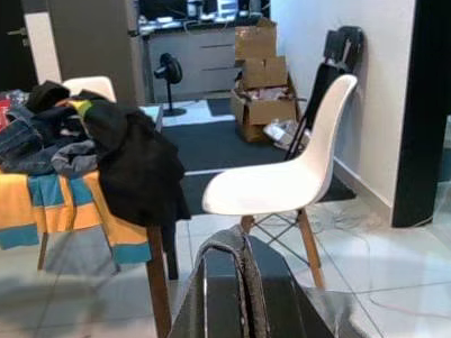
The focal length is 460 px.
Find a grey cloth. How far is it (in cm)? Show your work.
Position in the image: (75, 160)
Opposite edges: (51, 165), (95, 155)
Size in pixels = √((95 − 51)² + (165 − 155)²) = 45 px
Actual size ≈ 9.2 cm
Depth = focal length × actual size / size in pixels = 460 × 9.2 / 45 = 94.0 cm
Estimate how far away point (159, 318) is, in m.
1.096
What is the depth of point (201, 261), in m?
0.089
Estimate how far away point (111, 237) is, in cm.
99.8
